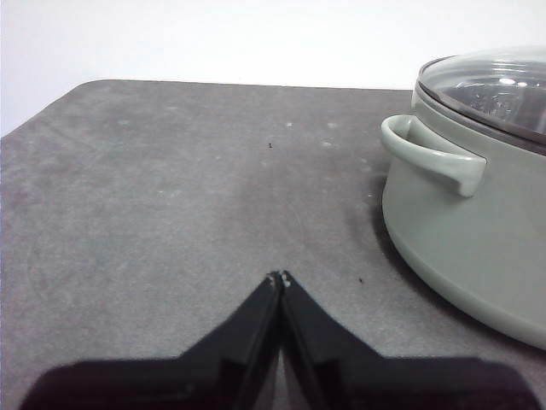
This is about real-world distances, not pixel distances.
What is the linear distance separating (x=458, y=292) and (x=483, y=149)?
3.81 inches

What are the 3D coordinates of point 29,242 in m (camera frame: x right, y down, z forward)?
(-0.212, 0.031, 0.331)

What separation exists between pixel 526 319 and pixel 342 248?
5.78 inches

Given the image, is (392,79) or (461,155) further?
(392,79)

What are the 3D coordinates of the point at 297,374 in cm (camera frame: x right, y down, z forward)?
(0.4, 4.0, 9.1)

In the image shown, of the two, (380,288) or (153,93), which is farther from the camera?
(153,93)

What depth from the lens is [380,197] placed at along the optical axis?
41.6cm

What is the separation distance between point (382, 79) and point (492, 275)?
620 mm

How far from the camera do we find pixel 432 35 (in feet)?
2.379

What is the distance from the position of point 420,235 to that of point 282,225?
13.5 centimetres

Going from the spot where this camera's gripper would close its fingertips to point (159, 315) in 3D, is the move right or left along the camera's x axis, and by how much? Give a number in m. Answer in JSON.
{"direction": "left", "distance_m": 0.083}

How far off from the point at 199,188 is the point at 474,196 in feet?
0.914

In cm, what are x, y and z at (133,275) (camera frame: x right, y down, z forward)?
(-11.3, 5.4, 30.1)

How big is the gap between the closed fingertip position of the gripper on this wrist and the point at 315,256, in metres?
0.200

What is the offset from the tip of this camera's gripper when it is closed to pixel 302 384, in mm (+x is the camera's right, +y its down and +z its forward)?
(5, 12, -47)

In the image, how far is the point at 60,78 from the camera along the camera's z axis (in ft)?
2.428

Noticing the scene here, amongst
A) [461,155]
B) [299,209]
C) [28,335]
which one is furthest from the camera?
[299,209]

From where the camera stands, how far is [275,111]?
2.089 feet

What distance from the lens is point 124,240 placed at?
33.7 cm

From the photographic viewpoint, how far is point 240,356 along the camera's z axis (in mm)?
79

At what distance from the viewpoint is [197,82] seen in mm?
763

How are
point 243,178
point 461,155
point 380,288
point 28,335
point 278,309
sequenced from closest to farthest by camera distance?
point 278,309, point 461,155, point 28,335, point 380,288, point 243,178

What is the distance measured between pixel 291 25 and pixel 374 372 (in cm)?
74.4

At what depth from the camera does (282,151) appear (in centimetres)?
50.8

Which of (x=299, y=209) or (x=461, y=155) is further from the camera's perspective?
(x=299, y=209)

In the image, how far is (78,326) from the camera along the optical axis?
0.259 metres

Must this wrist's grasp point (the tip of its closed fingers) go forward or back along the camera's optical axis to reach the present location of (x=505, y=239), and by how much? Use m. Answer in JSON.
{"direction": "forward", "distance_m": 0.086}
